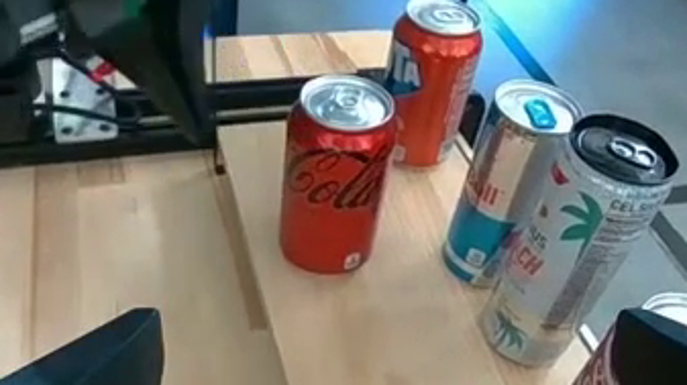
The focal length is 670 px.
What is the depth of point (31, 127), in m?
0.542
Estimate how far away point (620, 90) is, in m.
2.346
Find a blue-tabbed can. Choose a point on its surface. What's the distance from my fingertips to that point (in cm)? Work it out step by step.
Where the fingertips would meet: at (406, 342), depth ≈ 10.9 cm
Blue-tabbed can: at (535, 113), depth ≈ 37.5 cm
Forward = object depth − fingertip depth = 37.5 − 10.9 = 26.6 cm
Right of the fingertips ≈ 9.9 cm
Down from the fingertips ≈ -8.4 cm
Straight-line distance = √(forward² + right² + down²) = √(26.6² + 9.9² + (-8.4)²) = 29.6 cm
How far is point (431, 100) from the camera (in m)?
0.484
